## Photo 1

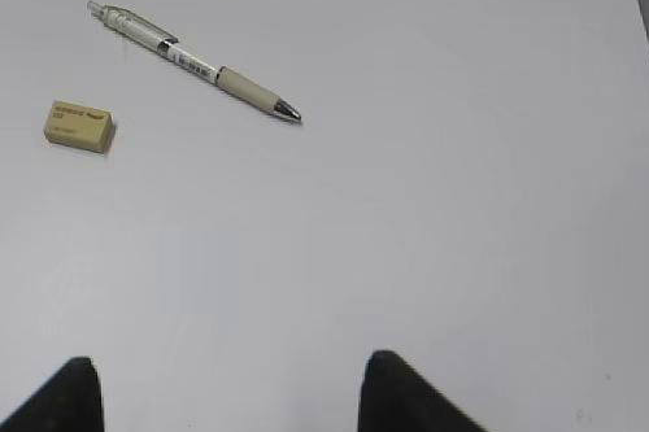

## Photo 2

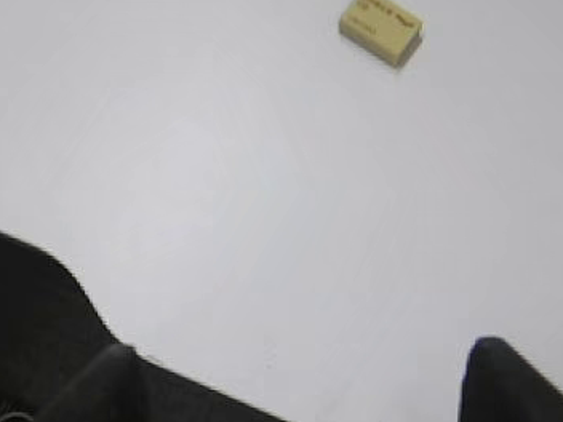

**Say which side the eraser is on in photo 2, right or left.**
right

